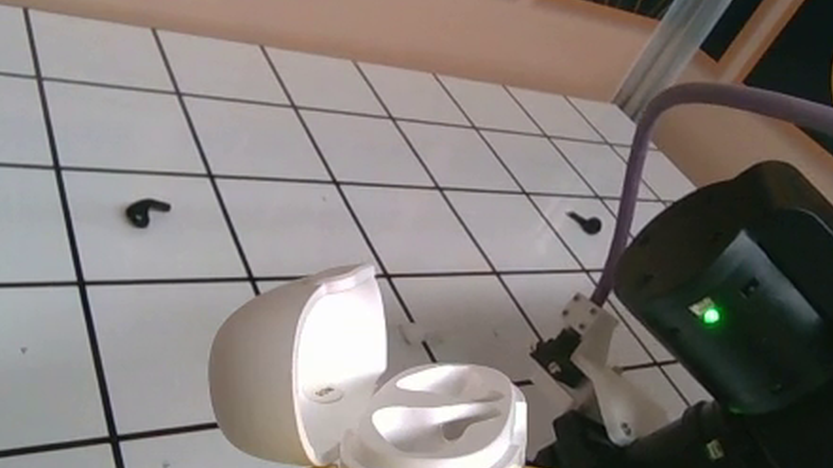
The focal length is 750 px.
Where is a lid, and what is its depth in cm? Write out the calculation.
Pixel: (301, 351)
Edges: (298, 280), (298, 463)
Size in the image = 463 - 280 = 183 px
Actual size ≈ 2.2 cm
Depth = focal length × actual size / size in the image = 750 × 2.2 / 183 = 9.0 cm
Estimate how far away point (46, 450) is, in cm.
32.9
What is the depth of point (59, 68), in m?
0.54
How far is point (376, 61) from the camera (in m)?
0.78
